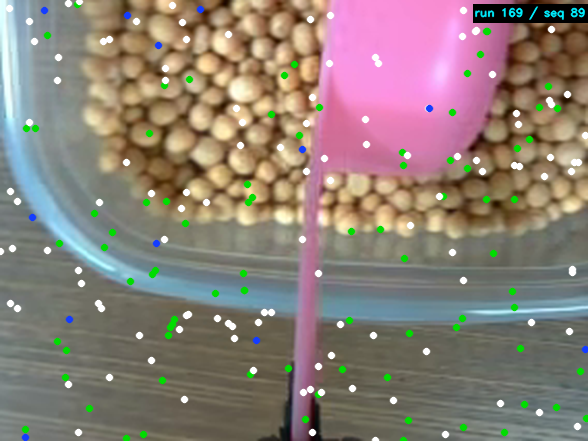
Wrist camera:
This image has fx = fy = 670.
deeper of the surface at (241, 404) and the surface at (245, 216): The surface at (241, 404).
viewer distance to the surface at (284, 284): 0.148 meters.
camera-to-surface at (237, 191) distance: 0.176 meters.
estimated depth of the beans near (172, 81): 0.167 meters.
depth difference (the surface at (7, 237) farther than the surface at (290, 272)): 0.069 meters.
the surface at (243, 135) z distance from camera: 0.178 meters.
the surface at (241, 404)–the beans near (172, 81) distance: 0.117 meters.
